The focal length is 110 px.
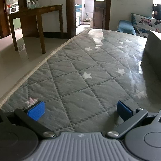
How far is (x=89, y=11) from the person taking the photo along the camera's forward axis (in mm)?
3498

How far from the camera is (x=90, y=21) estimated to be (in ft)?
10.128

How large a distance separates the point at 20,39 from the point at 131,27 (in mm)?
2557

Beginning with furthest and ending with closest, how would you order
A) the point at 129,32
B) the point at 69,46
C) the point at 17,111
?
the point at 129,32 → the point at 69,46 → the point at 17,111

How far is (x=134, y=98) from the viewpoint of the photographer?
169 millimetres

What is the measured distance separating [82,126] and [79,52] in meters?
0.210

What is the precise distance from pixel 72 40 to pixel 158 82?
0.969 ft

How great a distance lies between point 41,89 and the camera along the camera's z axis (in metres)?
0.186

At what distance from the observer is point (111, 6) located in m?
1.563

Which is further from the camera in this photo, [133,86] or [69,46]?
[69,46]

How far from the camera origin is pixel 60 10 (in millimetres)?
1819

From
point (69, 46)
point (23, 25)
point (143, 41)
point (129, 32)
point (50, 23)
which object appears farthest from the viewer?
point (23, 25)

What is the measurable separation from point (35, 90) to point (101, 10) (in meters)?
2.488

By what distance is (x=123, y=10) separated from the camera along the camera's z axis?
152.6cm

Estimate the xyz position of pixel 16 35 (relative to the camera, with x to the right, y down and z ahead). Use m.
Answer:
(-1.939, -1.326, 2.710)

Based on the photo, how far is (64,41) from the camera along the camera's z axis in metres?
2.124

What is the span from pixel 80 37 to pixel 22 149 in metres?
0.405

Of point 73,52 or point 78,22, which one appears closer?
point 73,52

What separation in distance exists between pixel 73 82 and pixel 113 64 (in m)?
0.111

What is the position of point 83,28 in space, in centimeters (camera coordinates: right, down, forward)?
(8.9, -149.1, 294.8)

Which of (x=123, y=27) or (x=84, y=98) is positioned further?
(x=123, y=27)

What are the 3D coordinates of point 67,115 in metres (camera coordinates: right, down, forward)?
(-0.018, 0.049, 0.148)

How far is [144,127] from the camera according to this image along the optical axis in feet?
0.201
